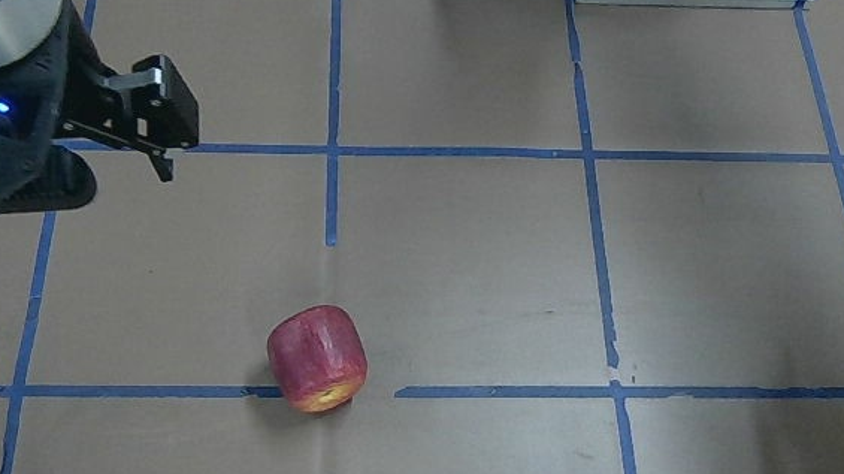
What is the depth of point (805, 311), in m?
0.908
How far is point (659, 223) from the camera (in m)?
0.948
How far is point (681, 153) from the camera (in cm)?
99.0
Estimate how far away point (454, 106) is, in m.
1.001
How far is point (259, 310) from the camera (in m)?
0.884
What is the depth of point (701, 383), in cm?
87.1
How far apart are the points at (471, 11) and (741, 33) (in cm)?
27.9
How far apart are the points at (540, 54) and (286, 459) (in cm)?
47.7
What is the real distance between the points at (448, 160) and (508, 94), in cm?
9.5
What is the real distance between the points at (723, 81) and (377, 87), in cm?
34.5
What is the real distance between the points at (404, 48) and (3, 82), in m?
0.597
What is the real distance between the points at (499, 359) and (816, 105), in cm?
43.1
